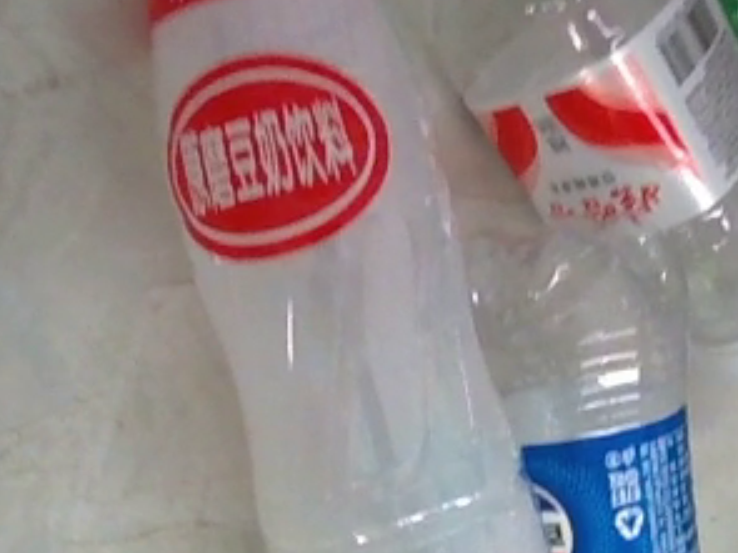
Going sideways from the right border of the picture to the blue label at <611, 494>, would the path cross the bottle at <306, 183>'s horizontal position?
1) yes 2) no
2
If you were moving the blue label at <611, 494> instead, would you move it right or left, as the camera sees it, to put it dead centre?
1) right 2) left
2
